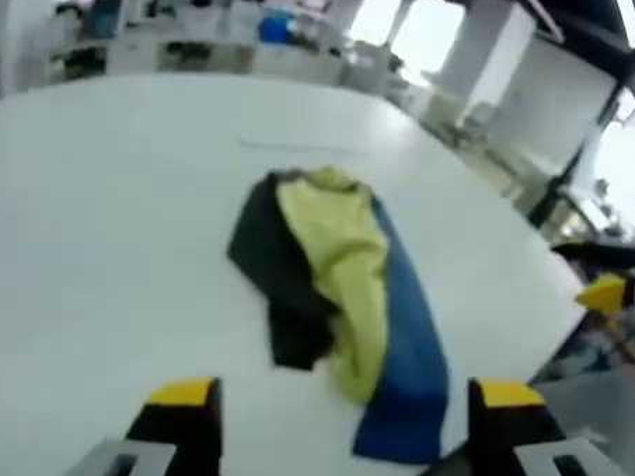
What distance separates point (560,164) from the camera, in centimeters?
341.6 centimeters
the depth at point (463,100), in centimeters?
363.3 centimeters
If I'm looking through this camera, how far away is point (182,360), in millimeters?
228 millimeters
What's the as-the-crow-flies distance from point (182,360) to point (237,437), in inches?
3.2 inches
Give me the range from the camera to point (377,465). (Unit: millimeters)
197 millimeters
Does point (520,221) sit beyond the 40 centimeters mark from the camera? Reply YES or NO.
YES
